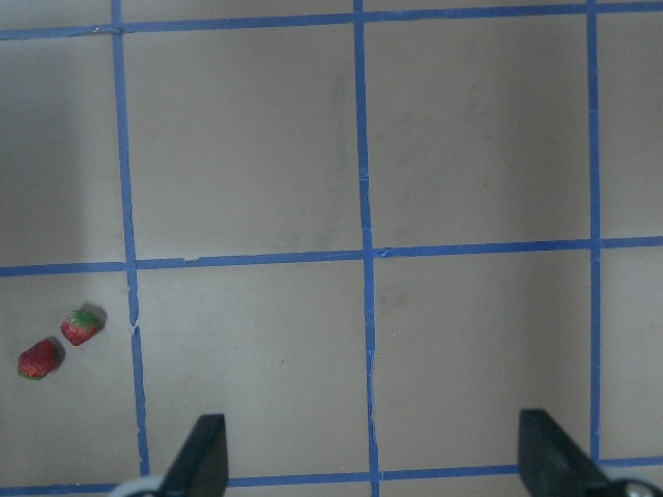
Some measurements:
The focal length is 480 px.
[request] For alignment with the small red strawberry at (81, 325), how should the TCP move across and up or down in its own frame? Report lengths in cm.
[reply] 26.2 centimeters to the left, 4.8 centimeters down.
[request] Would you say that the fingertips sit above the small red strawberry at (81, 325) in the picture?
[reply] No.
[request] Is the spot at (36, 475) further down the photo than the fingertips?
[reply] Yes.
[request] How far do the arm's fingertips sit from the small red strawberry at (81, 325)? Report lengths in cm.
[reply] 40.4 centimeters.
